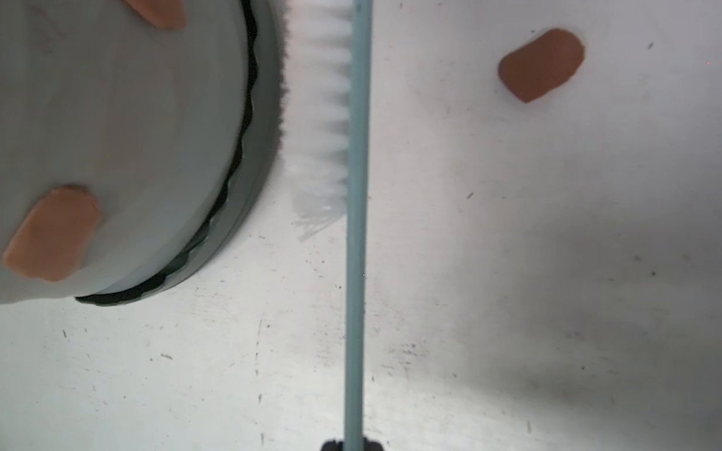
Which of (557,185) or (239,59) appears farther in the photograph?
(239,59)

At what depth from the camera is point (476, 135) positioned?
16.1 cm

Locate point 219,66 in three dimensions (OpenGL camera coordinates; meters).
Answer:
(-0.059, 0.061, -0.160)

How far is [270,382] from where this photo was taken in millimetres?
189

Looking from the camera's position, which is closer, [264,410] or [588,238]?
[588,238]

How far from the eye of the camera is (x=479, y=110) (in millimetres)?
161

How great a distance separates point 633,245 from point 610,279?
0.013 meters

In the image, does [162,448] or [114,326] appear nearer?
[162,448]

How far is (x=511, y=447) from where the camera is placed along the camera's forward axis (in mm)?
148

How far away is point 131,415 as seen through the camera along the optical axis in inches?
8.85

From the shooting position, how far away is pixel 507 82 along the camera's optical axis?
0.512ft

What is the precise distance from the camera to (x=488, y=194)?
0.157 m

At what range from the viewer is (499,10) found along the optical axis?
0.161 m

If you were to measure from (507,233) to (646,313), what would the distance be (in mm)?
50

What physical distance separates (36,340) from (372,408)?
257mm

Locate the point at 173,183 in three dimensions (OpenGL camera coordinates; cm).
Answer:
(-7.4, 1.5, -15.0)

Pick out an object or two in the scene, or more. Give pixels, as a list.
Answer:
- brush (356, 254)
